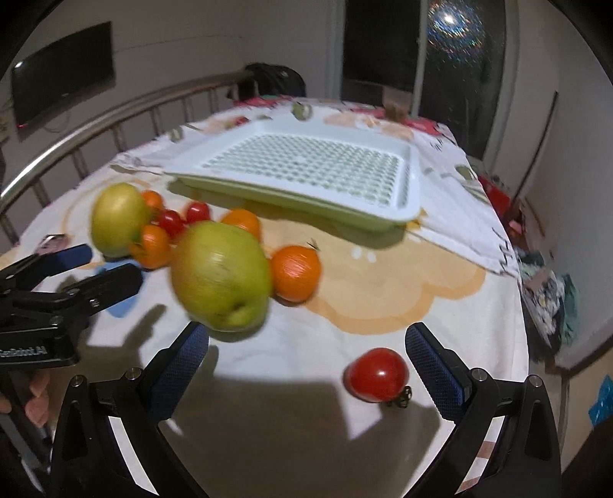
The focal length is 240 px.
[INFO] pixel (348,411) camera depth: 4.4 inches
[INFO] pixel of the lone tomato: (377,374)
[INFO] pixel of the white perforated tray: (412,179)
[INFO] camera-to-pixel (176,261) distance: 4.5 inches
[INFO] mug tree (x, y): not in view
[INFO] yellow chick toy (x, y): not in view
